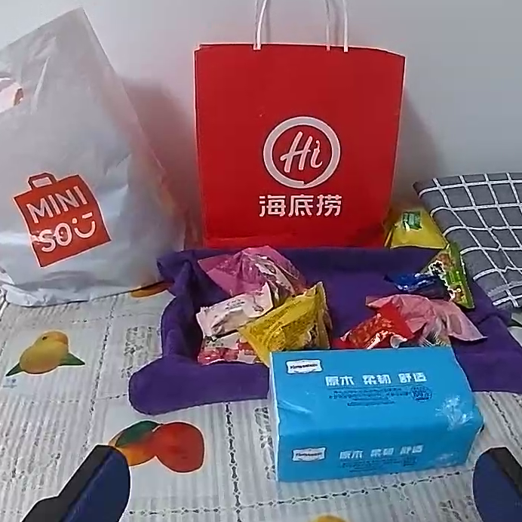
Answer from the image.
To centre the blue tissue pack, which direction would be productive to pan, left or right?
right

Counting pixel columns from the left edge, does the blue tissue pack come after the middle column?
yes

